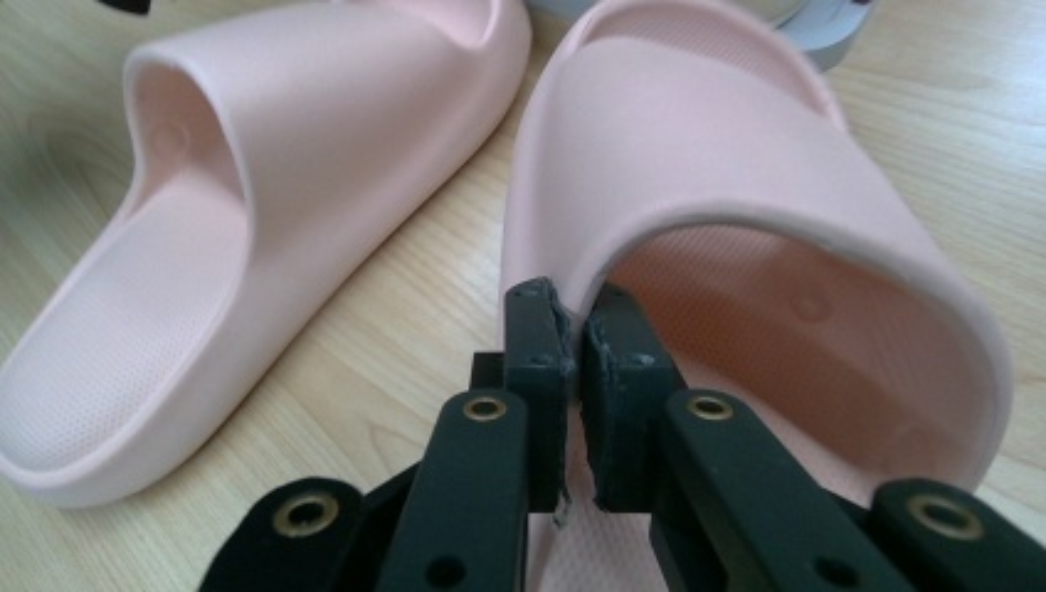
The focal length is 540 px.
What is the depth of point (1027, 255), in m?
0.161
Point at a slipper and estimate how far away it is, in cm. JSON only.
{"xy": [314, 107], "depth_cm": 16.0}
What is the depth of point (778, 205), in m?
0.083
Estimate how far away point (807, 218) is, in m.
0.083
